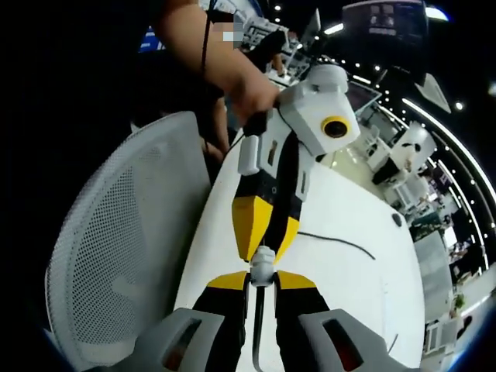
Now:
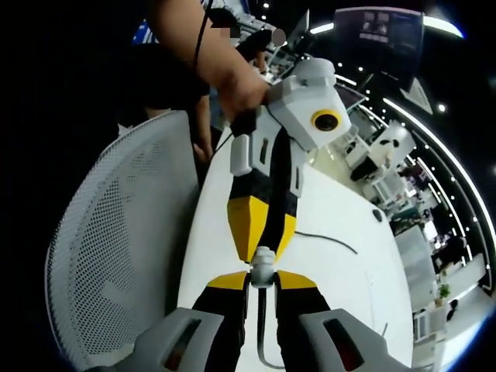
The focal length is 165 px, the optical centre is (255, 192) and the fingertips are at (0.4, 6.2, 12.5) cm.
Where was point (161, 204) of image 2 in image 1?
[170, 200]
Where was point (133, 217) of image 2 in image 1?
[141, 211]
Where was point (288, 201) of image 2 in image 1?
[293, 203]
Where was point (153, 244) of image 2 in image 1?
[160, 240]
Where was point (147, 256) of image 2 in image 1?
[154, 251]
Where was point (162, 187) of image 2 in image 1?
[172, 184]
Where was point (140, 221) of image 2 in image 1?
[148, 216]
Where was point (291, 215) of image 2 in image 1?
[294, 218]
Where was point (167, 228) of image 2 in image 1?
[176, 224]
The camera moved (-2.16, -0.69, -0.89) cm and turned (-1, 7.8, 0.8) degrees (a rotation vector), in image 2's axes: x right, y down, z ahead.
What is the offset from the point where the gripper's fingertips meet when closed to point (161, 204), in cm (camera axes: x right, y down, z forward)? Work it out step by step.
In image 1: (170, 200)
Lens distortion: too large to triangulate
Depth: about 24.2 cm
Right of the camera: about -15.6 cm
Down from the camera: about 1.9 cm
Offset = (right, down, depth) - fingertips = (-15.6, 1.9, 24.2) - (0.4, 6.2, 12.5) = (-16.0, -4.3, 11.7) cm
Between the fingers? no
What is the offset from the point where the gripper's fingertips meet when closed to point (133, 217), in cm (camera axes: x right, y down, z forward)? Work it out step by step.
In image 1: (141, 211)
Lens distortion: noticeable, but triangulation still works here
With the camera's turn undone = (141, 211) rotated by (1, -7.8, -0.8) degrees = (105, 212)
Shift in x = 105 - 133 = -28 px
Pixels from centre = 105 - 255 = -150 px
Depth = (focal length * move right - pixels from centre * move ahead) / shift = (165 * (-2.16) - (-150) * (-0.89)) / (-28) = (-356.4 - 133.5) / (-28) = -489.9 / (-28) = 17.5 cm
Right of the camera: about -16.4 cm
Down from the camera: about 3.3 cm
Offset = (right, down, depth) - fingertips = (-16.4, 3.3, 17.5) - (0.4, 6.2, 12.5) = (-16.8, -2.9, 5.0) cm
Between the fingers? no
